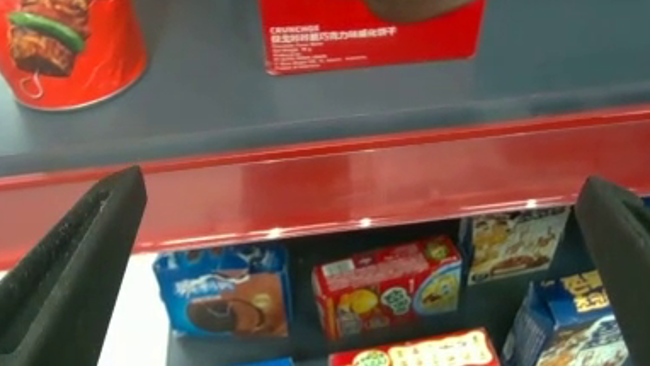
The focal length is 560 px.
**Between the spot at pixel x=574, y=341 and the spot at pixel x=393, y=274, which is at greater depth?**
The spot at pixel x=393, y=274

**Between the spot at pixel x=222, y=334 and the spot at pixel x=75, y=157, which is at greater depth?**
The spot at pixel x=222, y=334

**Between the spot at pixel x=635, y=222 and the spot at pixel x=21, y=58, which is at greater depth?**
The spot at pixel x=21, y=58

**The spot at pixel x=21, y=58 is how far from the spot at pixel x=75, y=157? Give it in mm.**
47 mm

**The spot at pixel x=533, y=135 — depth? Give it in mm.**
236 mm

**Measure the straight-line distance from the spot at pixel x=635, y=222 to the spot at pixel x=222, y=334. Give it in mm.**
542 mm

